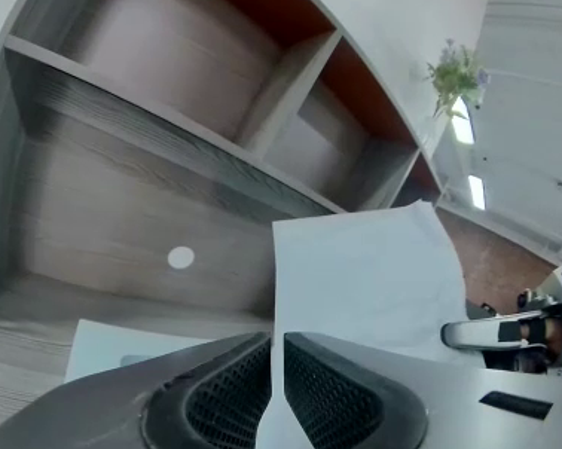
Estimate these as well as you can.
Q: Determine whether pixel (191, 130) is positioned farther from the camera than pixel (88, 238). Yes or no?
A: No.
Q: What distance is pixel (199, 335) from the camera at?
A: 40.6 cm from the camera.
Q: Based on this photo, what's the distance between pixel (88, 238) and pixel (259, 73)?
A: 40.0 cm or so.
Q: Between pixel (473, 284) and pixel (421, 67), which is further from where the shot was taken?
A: Pixel (473, 284) is the farther one.
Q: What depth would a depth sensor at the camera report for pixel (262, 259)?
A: Approximately 51.7 cm.
